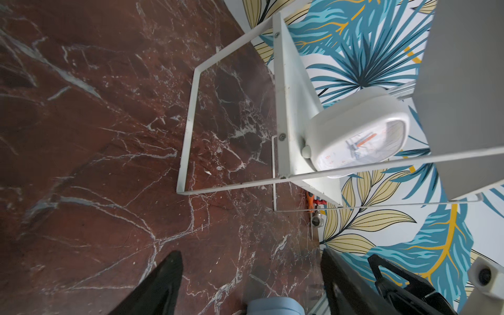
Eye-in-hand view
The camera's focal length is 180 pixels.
In the wrist cam, what up/down offset separates the end effector's pointing axis from the white clock, in centimetres? A rough figure will do. Use a full sentence.
=> The up/down offset of the white clock from the tool axis, in the gripper's frame, is 4 centimeters up.
Camera view: the white clock left or right of the gripper? Use a full sentence.
=> Relative to the gripper, the white clock is on the right.
Forward distance along the tool axis, fingertips to the white clock, in centimetres? A rough figure will do. Use a full sentence.
=> Along the tool axis, the white clock sits beyond the tool tip by 8 centimeters.
